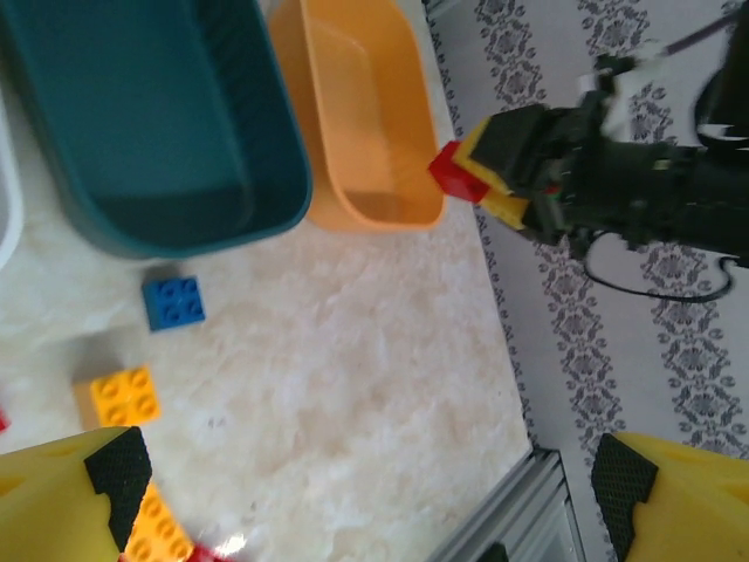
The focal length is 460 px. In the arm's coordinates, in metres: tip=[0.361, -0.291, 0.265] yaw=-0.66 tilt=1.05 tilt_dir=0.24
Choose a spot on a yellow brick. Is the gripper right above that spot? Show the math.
Yellow brick: pixel (121, 398)
Where the gripper would land: (44, 433)
Error right in the picture ≈ 0.023 m
Error up in the picture ≈ 0.019 m
Picture right, in the arm's axes = (cos(yaw), sin(yaw)) = (cos(-0.66), sin(-0.66)) = (0.790, -0.613)
Picture up, in the arm's axes = (-sin(yaw), cos(yaw)) = (0.613, 0.790)
Move = error right · picture right + error up · picture up = 0.023 · (0.790, -0.613) + 0.019 · (0.613, 0.790) = (0.030, 0.001) m
Target = tip + move = (0.361, -0.291) + (0.030, 0.001) = (0.391, -0.290) m
Length of the move = √(0.030² + 0.001²) = 0.030 m
Lined up (within 0.02 m)? 0.030 ≥ 0.02, so no
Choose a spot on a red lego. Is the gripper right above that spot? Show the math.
Red lego: pixel (457, 182)
Where the gripper would land: (44, 433)
Error right in the picture ≈ 0.200 m
Error up in the picture ≈ 0.183 m
Picture right, in the arm's axes = (cos(yaw), sin(yaw)) = (cos(-0.66), sin(-0.66)) = (0.790, -0.613)
Picture up, in the arm's axes = (-sin(yaw), cos(yaw)) = (0.613, 0.790)
Move = error right · picture right + error up · picture up = 0.200 · (0.790, -0.613) + 0.183 · (0.613, 0.790) = (0.270, 0.022) m
Target = tip + move = (0.361, -0.291) + (0.270, 0.022) = (0.631, -0.269) m
Length of the move = √(0.270² + 0.022²) = 0.271 m
Lined up (within 0.02 m)? 0.271 ≥ 0.02, so no
